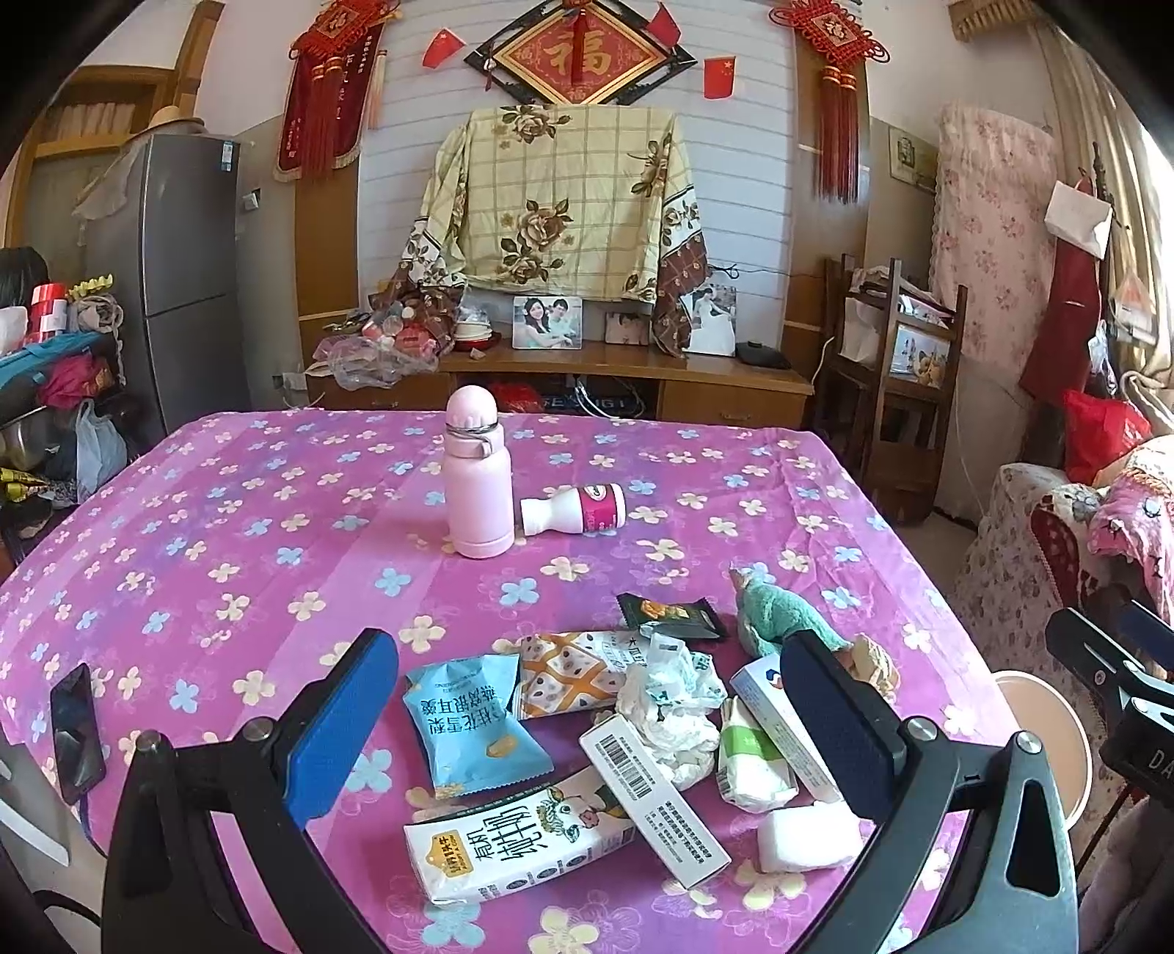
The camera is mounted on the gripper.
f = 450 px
[request] How far does the camera sit from the white carton at (670,826)? (Unit: inches) Leave out the unit.
[reply] 6.9
[request] Judging by the image, how wide do you think the pink flask at (478,481) is? (Unit: inches) Leave out the unit.
[reply] 2.5
[request] Q: distance between the white carton at (670,826) and the blue snack packet at (458,700)? (Unit: inches) Leave out the unit.
[reply] 6.4
